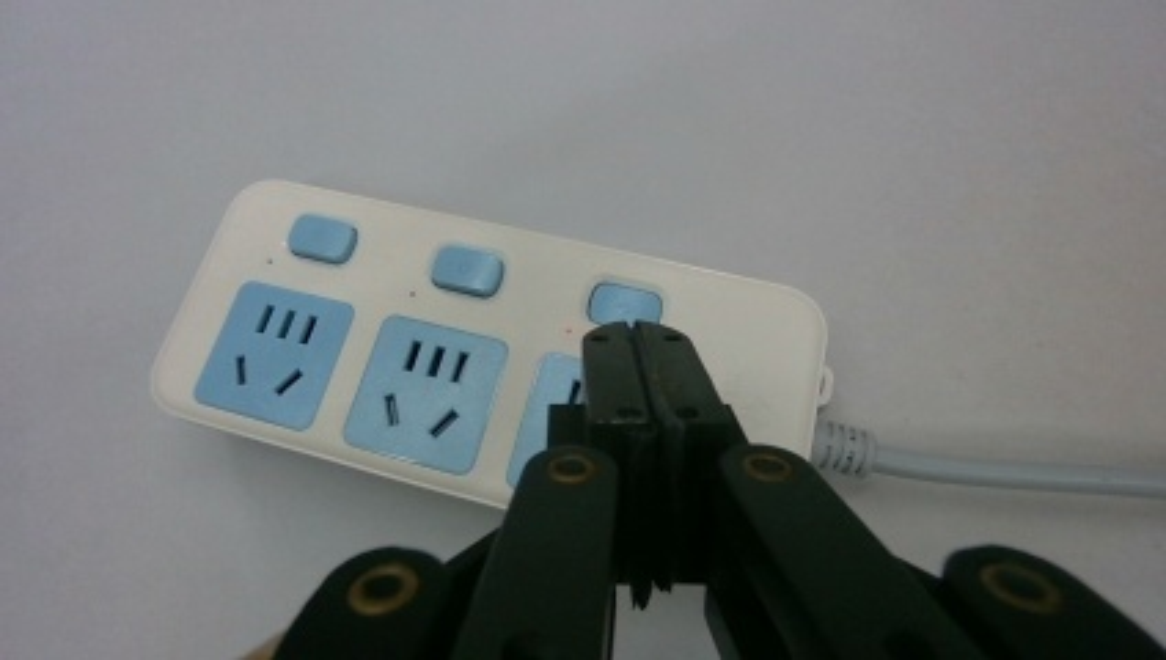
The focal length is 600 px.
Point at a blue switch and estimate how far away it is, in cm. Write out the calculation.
Pixel: (468, 273)
Opposite edges: (434, 262), (501, 278)
Apparent size = √((501 − 434)² + (278 − 262)²) = 69 px
Actual size ≈ 1.8 cm
Distance from the camera = focal length × actual size / apparent size = 600 × 1.8 / 69 = 15.7 cm
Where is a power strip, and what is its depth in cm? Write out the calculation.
Pixel: (383, 323)
Opposite edges: (464, 496), (520, 232)
Apparent size = √((520 − 464)² + (496 − 232)²) = 270 px
Actual size ≈ 6.8 cm
Distance from the camera = focal length × actual size / apparent size = 600 × 6.8 / 270 = 15.1 cm
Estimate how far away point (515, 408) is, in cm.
14.4
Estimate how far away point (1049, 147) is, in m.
0.190
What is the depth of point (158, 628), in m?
0.161
